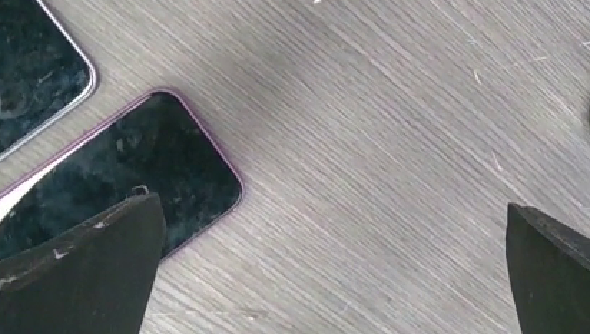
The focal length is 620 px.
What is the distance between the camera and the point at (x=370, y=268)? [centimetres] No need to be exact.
Roughly 33 centimetres from the viewpoint.
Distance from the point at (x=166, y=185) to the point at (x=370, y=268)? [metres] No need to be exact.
Straight line: 0.12 metres.
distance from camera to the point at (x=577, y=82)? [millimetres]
339 millimetres from the camera.
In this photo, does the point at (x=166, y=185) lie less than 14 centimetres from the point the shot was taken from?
no
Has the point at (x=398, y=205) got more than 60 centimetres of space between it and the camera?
no
